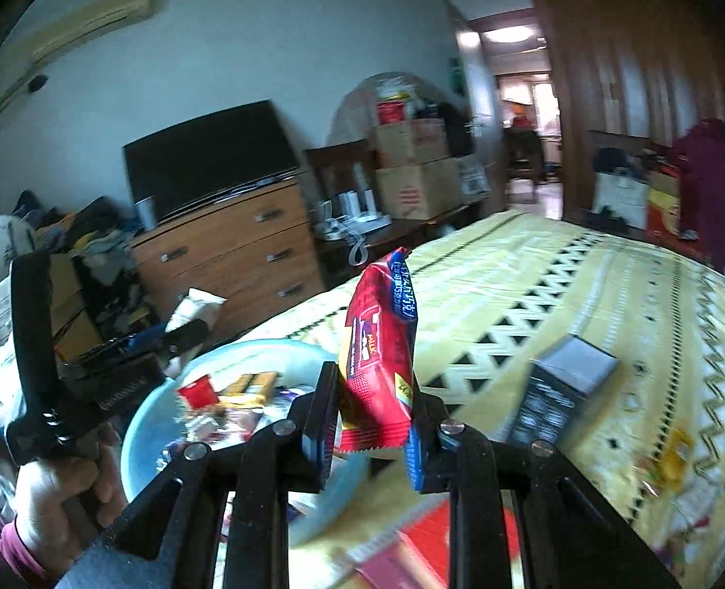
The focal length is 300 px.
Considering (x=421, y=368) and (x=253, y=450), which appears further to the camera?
(x=421, y=368)

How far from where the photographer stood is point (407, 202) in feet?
5.284

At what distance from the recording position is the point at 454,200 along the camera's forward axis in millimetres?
1728

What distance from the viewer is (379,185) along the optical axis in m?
1.691

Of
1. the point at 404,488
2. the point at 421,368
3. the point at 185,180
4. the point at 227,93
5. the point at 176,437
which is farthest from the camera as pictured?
the point at 227,93

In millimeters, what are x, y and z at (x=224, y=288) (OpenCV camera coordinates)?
(-564, -26, 1123)

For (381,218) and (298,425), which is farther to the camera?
(381,218)

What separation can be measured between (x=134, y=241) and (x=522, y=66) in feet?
16.853

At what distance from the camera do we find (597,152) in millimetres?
1188

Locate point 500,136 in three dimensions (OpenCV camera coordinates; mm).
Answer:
(1214, -1412, 2151)

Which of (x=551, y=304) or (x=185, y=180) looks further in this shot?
(x=185, y=180)

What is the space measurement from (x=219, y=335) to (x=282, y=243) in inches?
18.86

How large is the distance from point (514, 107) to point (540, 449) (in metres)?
4.813

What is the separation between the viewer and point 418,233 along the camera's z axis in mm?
1584

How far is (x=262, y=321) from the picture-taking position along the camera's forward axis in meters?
1.263

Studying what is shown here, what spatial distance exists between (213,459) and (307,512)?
0.697 ft

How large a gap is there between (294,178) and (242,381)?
3.245ft

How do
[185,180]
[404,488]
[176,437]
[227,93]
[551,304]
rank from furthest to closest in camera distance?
[227,93]
[185,180]
[551,304]
[176,437]
[404,488]

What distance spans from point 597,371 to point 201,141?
1.549 meters

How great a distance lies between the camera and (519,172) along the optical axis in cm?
323.8

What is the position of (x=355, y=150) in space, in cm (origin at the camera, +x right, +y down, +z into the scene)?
(-4.2, -87.2, 163.9)

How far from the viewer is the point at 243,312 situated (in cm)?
120.1

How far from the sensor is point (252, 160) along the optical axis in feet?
3.986
